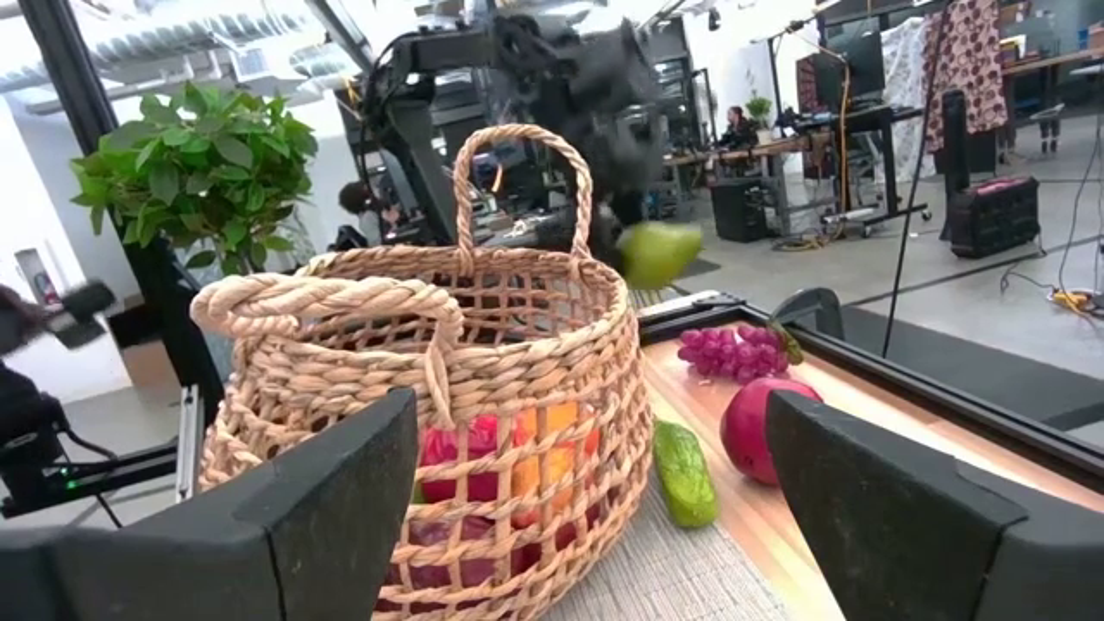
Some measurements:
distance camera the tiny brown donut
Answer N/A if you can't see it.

N/A

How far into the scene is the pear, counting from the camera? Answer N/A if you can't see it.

55.4 centimetres

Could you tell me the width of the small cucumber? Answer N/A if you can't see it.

3.8 centimetres

